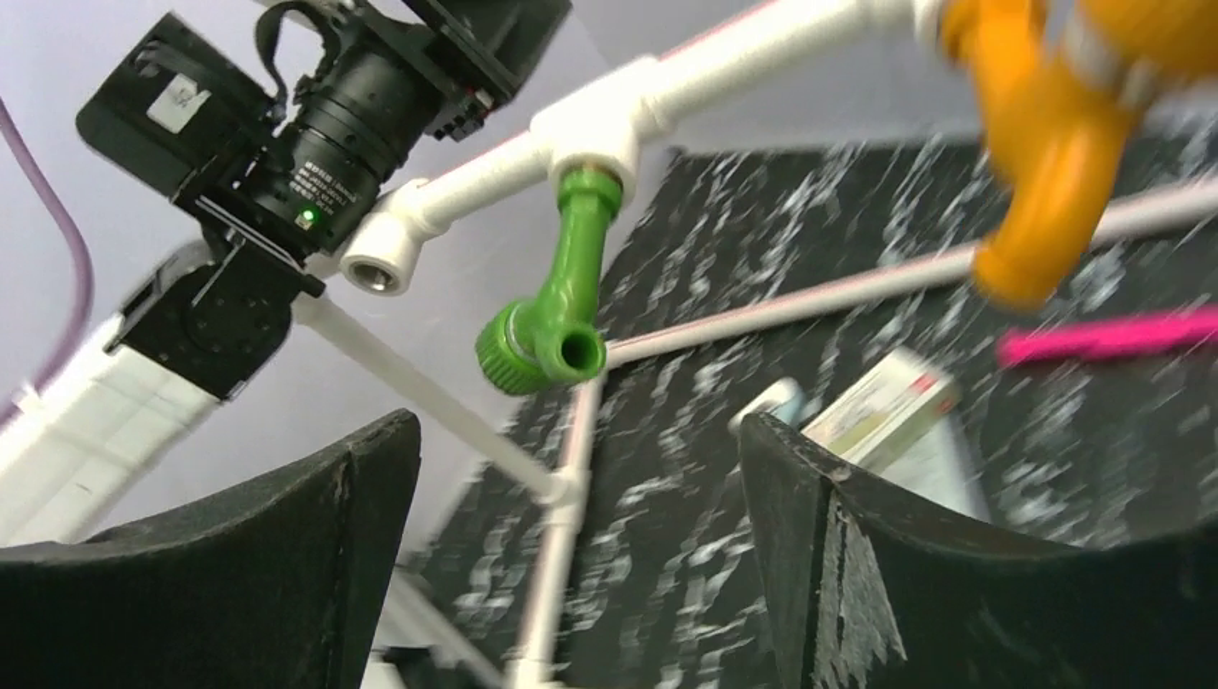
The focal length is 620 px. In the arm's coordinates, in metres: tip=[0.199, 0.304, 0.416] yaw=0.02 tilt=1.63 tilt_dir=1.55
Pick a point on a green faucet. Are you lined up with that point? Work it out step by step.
Green faucet: at (539, 348)
Spot straight below the gripper: below the picture
Offset right in the picture ≈ -0.035 m
Offset up in the picture ≈ 0.064 m
Picture right, in the arm's axes = (cos(yaw), sin(yaw)) = (cos(0.02), sin(0.02)) = (1.000, 0.020)
Picture up, in the arm's axes = (-sin(yaw), cos(yaw)) = (-0.020, 1.000)
Move = offset right * picture right + offset up * picture up = -0.035 * (1.000, 0.020) + 0.064 * (-0.020, 1.000) = (-0.036, 0.063) m
Target = tip + move = (0.199, 0.304) + (-0.036, 0.063) = (0.163, 0.367) m
Length of the move = sqrt((-0.036)^2 + 0.063^2) = 0.073 m
Lined up (within 0.02 m)? 0.073 >= 0.02, so no
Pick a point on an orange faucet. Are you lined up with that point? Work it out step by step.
Orange faucet: at (1059, 122)
Spot straight below the gripper: below the picture
Offset right in the picture ≈ 0.124 m
Offset up in the picture ≈ 0.044 m
Picture right, in the arm's axes = (cos(yaw), sin(yaw)) = (cos(0.02), sin(0.02)) = (1.000, 0.020)
Picture up, in the arm's axes = (-sin(yaw), cos(yaw)) = (-0.020, 1.000)
Move = offset right * picture right + offset up * picture up = 0.124 * (1.000, 0.020) + 0.044 * (-0.020, 1.000) = (0.123, 0.046) m
Target = tip + move = (0.199, 0.304) + (0.123, 0.046) = (0.322, 0.350) m
Length of the move = sqrt(0.123^2 + 0.046^2) = 0.131 m
Lined up (within 0.02 m)? 0.131 >= 0.02, so no
